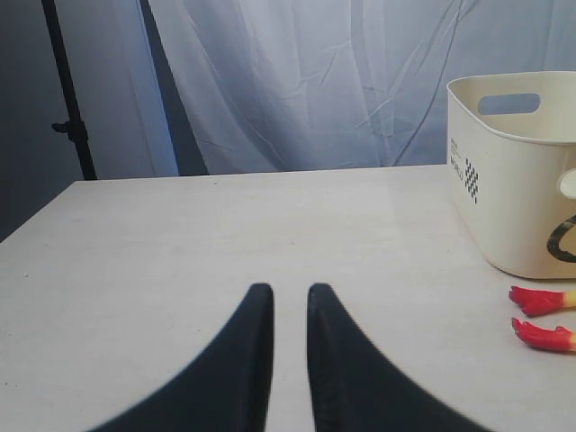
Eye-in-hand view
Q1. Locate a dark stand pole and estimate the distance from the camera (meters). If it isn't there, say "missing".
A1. (x=67, y=89), 0.78 m

